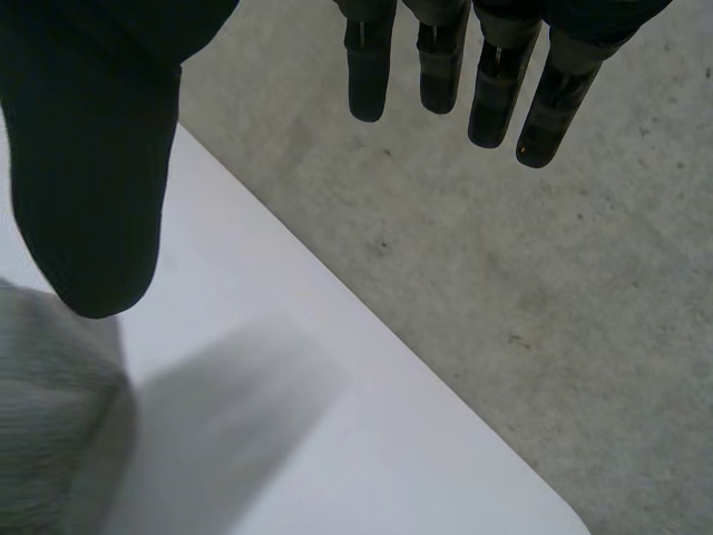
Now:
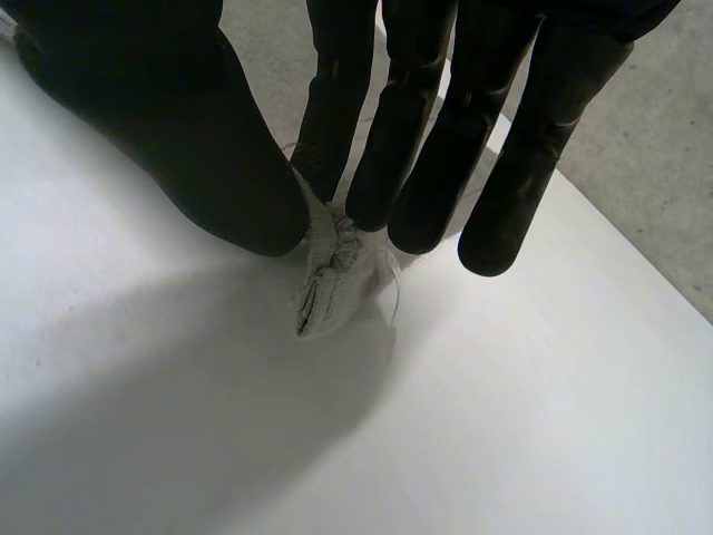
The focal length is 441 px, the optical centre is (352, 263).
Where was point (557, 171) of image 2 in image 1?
[375, 317]
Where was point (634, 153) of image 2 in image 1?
[442, 301]
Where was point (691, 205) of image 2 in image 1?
[495, 351]
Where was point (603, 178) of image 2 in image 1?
[418, 325]
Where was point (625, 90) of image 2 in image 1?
[428, 243]
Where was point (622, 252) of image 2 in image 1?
[442, 407]
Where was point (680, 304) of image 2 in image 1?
[499, 453]
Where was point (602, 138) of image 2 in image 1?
[413, 286]
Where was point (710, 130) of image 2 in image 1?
[501, 284]
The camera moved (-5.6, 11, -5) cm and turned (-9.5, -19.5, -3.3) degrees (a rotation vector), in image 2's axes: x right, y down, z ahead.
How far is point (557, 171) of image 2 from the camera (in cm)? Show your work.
Match in image 1: (375, 317)
Lens distortion: small
With the camera's turn undone = (375, 317) rotated by (9.5, 19.5, 3.3) degrees = (533, 250)
Parallax in y = 250 - 171 = 79 px
Pixels from centre = 250 - 263 = -13 px
Depth = (focal length · move down - pixels from centre · move ahead) / parallax = (441 · 11 - (-13) · (-5)) / 79 = (4851 - 65) / 79 = 4786 / 79 = 60.6 cm
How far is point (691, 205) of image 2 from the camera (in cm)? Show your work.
Match in image 1: (495, 351)
Lens distortion: small
With the camera's turn undone = (495, 351) rotated by (9.5, 19.5, 3.3) degrees = (679, 300)
Parallax in y = 300 - 205 = 95 px
Pixels from centre = 300 - 263 = 37 px
Depth = (focal length · move down - pixels from centre · move ahead) / parallax = (441 · 11 - 37 · (-5)) / 95 = (4851 - (-185)) / 95 = 5036 / 95 = 53.0 cm
